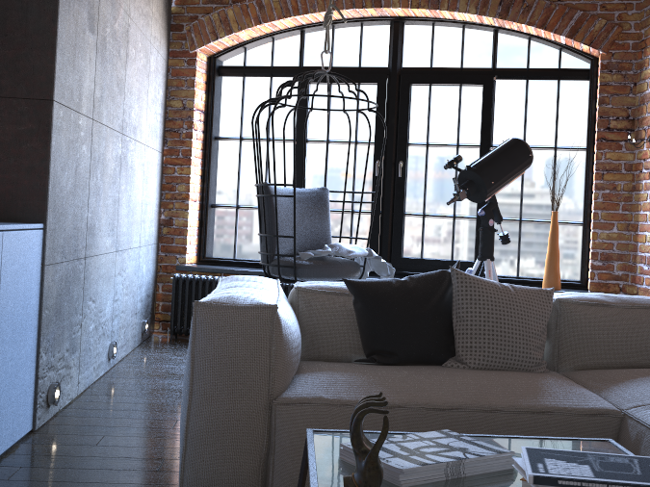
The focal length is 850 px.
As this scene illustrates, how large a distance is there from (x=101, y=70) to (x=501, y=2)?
9.34 feet

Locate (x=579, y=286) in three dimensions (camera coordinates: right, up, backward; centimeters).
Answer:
(175, -30, -584)

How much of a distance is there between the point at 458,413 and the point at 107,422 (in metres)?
1.73

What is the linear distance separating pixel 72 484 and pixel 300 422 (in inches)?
32.9

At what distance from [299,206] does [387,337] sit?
1767 millimetres

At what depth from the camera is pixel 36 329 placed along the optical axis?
347 cm

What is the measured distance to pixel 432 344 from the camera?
316cm

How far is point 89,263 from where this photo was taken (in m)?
4.25

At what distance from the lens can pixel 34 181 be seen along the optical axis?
3477 millimetres

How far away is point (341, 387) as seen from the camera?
2.78 m

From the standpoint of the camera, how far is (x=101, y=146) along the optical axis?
4.36 meters

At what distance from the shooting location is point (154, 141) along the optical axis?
5971mm

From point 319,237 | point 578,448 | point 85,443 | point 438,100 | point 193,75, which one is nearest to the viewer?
point 578,448

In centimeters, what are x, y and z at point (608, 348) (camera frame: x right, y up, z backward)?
(112, -42, -336)

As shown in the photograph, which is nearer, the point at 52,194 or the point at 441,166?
the point at 52,194

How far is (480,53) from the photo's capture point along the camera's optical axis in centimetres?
4299

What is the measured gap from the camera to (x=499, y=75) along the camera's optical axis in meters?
6.02

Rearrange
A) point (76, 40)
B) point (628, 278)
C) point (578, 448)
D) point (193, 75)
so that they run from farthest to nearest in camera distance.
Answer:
point (193, 75) > point (628, 278) > point (76, 40) > point (578, 448)

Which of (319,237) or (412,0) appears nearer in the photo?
(319,237)

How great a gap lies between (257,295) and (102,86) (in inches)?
77.5

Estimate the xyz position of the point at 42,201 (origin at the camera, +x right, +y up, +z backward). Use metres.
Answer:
(-1.14, 0.17, -3.48)

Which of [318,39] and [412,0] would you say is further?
[318,39]

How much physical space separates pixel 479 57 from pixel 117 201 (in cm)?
4032
